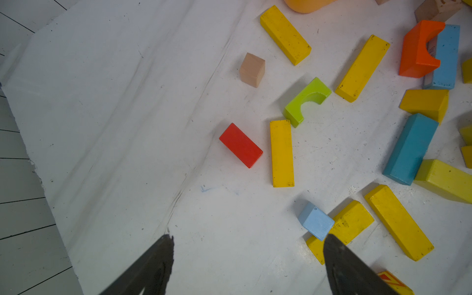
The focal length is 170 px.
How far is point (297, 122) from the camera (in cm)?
23.0
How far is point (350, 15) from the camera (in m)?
0.261
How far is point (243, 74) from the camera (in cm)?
24.0
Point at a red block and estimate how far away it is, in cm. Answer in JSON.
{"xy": [241, 145], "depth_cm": 22.9}
